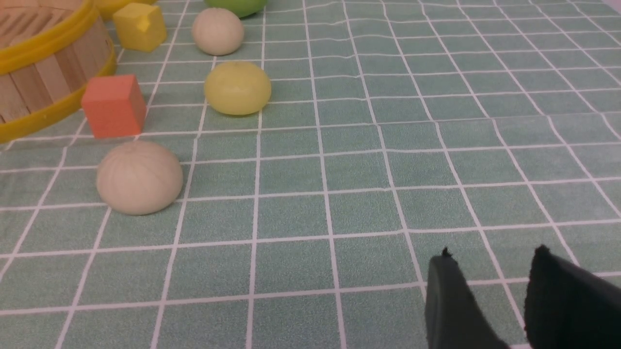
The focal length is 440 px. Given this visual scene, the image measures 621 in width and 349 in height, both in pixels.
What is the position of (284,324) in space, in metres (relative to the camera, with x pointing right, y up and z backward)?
(-0.018, -0.074, -0.231)

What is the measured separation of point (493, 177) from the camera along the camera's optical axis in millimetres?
308

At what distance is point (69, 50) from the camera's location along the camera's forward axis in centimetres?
36.7

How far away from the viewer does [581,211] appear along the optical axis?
284mm

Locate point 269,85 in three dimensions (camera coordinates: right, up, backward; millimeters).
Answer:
(-43, 83, -376)

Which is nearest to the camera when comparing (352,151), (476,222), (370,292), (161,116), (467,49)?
(370,292)

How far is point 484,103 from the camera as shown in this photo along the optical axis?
38.0 centimetres

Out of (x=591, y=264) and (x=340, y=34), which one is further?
(x=340, y=34)

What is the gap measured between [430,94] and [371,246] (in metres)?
0.186

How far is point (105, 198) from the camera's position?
11.15 inches

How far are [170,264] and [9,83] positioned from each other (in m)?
0.208

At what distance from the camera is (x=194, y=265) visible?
261mm

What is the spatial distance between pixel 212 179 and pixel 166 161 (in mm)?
37

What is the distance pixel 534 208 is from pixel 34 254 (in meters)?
0.317

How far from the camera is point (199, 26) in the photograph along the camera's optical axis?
448 mm

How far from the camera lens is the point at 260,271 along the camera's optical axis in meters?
0.255

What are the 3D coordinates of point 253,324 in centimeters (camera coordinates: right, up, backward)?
(-3.5, -7.4, -23.2)

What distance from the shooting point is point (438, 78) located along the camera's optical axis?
414mm

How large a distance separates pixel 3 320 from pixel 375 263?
209 millimetres

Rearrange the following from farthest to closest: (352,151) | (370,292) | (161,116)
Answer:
(161,116), (352,151), (370,292)

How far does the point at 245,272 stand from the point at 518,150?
0.718ft

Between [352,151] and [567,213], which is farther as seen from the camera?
[352,151]

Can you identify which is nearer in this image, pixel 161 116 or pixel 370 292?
pixel 370 292
